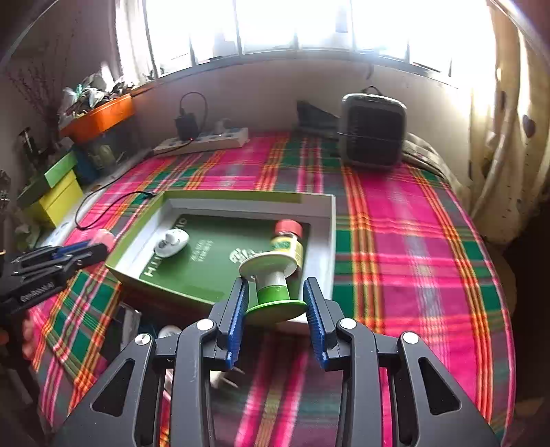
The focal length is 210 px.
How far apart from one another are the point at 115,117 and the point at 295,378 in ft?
2.335

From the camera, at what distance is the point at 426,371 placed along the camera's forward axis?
4.8 cm

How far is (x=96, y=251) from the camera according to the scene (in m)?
0.149

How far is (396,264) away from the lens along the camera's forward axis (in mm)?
201

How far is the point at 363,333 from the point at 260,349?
11.5cm

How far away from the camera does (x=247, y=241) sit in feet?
0.793

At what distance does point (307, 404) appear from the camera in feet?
0.393

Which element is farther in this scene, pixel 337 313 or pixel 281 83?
pixel 281 83

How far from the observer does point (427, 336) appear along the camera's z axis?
0.456ft

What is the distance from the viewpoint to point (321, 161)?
0.371 meters

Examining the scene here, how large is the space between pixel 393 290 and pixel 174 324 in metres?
0.217

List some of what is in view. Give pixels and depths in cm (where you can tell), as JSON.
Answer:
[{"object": "green lid", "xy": [59, 170]}, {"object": "orange tub", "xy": [101, 115]}, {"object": "grey boxy appliance", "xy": [373, 132], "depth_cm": 29.1}, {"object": "patterned curtain", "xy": [505, 138]}]

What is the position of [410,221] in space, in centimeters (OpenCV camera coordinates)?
(18.4, -1.3, 24.4)

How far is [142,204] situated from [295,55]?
1.531 feet

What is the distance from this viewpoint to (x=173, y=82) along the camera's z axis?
444mm

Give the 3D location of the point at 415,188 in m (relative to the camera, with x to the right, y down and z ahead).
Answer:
(0.241, -0.073, 0.297)

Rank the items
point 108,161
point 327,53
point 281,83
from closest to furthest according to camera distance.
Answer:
point 327,53
point 281,83
point 108,161

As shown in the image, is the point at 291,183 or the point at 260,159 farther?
the point at 260,159
